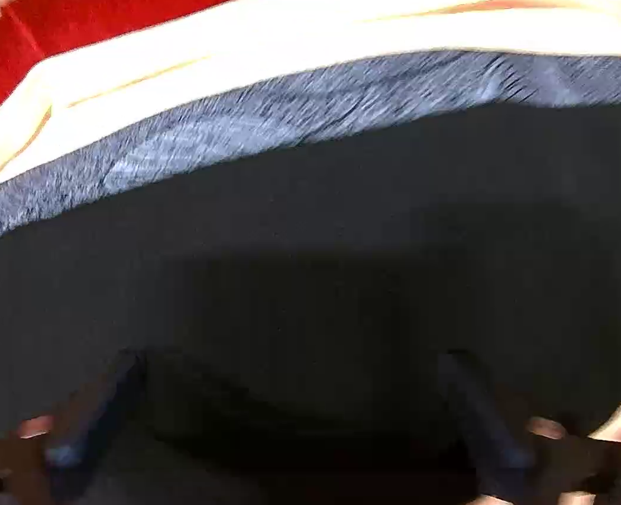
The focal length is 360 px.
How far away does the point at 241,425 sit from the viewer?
4.47 inches

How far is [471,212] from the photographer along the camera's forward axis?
12.5cm

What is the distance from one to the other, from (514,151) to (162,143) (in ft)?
0.491

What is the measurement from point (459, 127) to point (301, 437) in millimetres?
133

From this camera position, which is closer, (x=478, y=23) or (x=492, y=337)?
(x=492, y=337)

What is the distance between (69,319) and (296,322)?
9.5 cm

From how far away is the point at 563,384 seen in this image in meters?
0.104

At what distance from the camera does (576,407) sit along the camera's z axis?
0.329 feet

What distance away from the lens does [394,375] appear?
0.114 m

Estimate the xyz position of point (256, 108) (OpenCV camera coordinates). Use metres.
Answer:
(-0.022, -0.060, 0.143)

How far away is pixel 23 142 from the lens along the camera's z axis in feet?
0.520

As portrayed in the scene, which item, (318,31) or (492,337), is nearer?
(492,337)

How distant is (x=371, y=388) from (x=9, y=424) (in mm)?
162

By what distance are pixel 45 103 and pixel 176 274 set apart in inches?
5.28

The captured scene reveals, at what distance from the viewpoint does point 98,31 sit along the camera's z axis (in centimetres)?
13.9

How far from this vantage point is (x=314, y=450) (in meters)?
0.115

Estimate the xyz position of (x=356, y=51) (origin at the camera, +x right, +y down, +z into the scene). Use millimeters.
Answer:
(22, -91, 147)

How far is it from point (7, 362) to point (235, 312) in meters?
0.120

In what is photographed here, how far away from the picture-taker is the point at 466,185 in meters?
0.128

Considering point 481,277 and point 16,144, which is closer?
point 481,277

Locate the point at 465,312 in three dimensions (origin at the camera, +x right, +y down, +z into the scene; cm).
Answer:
(5.3, 2.1, 11.6)
